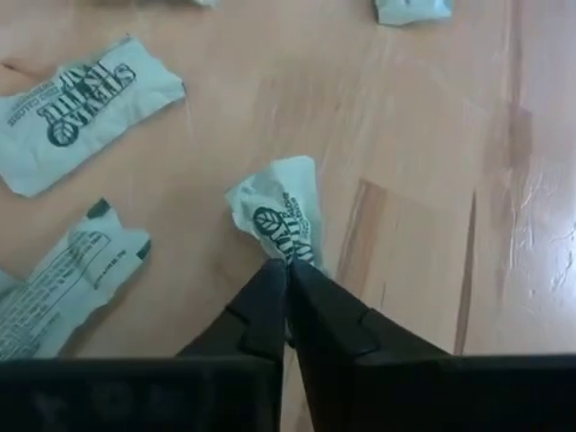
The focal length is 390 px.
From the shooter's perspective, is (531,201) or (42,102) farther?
(531,201)

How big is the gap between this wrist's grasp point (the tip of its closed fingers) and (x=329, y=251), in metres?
0.020

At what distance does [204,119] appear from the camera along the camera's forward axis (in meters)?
0.127

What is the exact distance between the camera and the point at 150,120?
0.121m

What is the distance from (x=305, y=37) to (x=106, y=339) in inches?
4.97

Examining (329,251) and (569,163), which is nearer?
(329,251)

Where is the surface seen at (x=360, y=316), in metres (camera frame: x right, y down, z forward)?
(0.013, 0.018, 0.073)

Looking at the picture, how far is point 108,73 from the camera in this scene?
11.3 centimetres

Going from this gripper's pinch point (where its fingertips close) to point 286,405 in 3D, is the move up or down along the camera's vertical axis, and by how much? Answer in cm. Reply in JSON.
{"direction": "down", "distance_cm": 3.3}

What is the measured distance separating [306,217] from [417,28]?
0.112 metres

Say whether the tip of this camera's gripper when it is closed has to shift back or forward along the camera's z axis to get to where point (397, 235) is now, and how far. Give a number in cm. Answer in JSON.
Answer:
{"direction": "forward", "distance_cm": 2.4}

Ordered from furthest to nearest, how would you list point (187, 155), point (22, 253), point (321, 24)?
1. point (321, 24)
2. point (187, 155)
3. point (22, 253)

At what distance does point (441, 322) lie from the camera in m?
0.128

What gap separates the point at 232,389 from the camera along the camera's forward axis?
3.4 centimetres

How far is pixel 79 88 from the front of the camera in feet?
0.364

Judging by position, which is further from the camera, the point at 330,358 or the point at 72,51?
the point at 72,51

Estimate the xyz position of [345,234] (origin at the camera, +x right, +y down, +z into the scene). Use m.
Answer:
(0.018, 0.006, 0.128)

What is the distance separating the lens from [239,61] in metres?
0.139

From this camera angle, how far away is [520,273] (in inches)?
5.64

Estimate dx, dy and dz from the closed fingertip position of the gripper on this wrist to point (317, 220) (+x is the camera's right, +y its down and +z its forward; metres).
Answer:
(0.007, -0.017, 0.008)

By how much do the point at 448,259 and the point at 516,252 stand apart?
0.096 ft

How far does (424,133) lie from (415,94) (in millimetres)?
18

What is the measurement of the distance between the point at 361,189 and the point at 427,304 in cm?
4.3

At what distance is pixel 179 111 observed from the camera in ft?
0.411

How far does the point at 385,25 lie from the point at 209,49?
7.8cm

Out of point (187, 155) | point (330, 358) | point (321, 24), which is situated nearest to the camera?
point (330, 358)

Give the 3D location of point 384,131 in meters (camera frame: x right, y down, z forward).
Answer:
(0.035, -0.031, 0.147)
